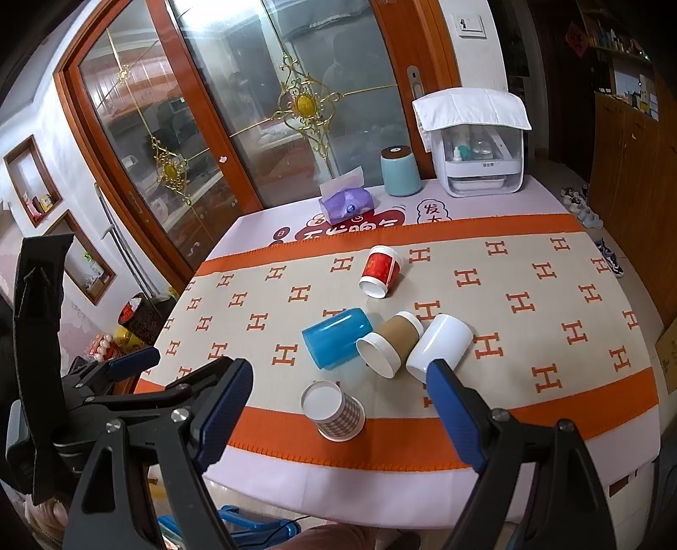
- Along the viewing direction, how far away is the cloth at pixel (474, 108)? Reply in plain English.
- Looking through the camera, the cloth at pixel (474, 108) is about 43.5 centimeters away.
- What distance is the surface at (486, 262) from the camera at? Reply in plain English.
- In camera coordinates, the surface at (486, 262) has a depth of 45.1 centimeters.
- The checked paper cup at pixel (334, 411) is it farther from camera than the teal canister at pixel (400, 170)? True or false?
- false
- Let me know the depth of the brown paper cup at pixel (390, 344). Reply in plain English.
- Seen from the camera, the brown paper cup at pixel (390, 344) lies at a depth of 33.5 centimeters.
- Given the white cup at pixel (440, 348) and the blue plastic cup at pixel (337, 337), return the one closer to the camera. Reply in plain English.
- Of the white cup at pixel (440, 348) and the blue plastic cup at pixel (337, 337), the camera is closer to the white cup.
- Using depth, how far is the red paper cup at pixel (380, 272) from the blue plastic cup at pixel (337, 337)? Reply in plain English.
- The straight-line distance between the red paper cup at pixel (380, 272) and the blue plastic cup at pixel (337, 337) is 14.2 centimeters.
